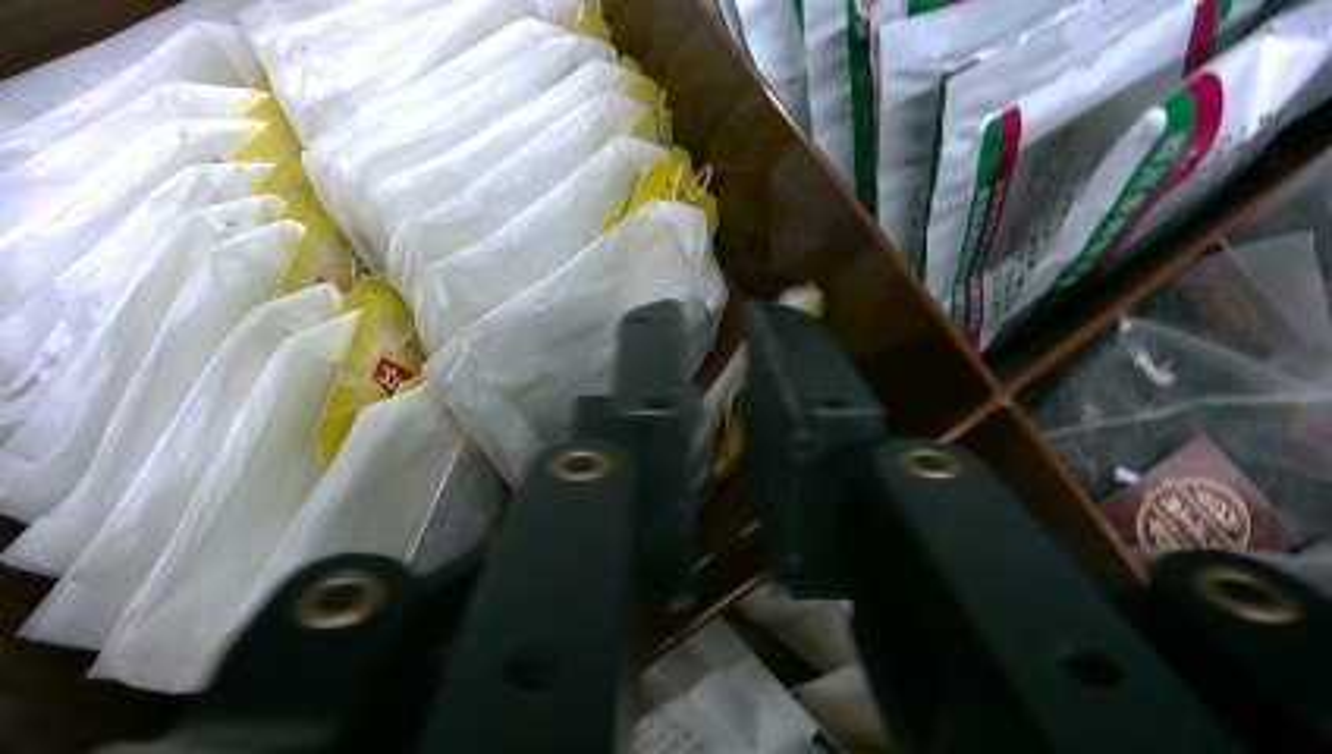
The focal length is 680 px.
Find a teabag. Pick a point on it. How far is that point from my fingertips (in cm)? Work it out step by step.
Where the fingertips would meet: at (727, 389), depth ≈ 11.2 cm
Teabag: at (573, 322), depth ≈ 11.3 cm
Ahead = object depth - fingertip depth = 11.3 - 11.2 = 0.1 cm
Right of the fingertips ≈ -2.5 cm
Down from the fingertips ≈ -1.1 cm
Distance = √(ahead² + right² + down²) = √(0.1² + (-2.5)² + (-1.1)²) = 2.7 cm
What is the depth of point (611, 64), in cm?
12.4
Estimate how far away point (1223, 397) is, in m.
0.104
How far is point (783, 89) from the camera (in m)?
0.117
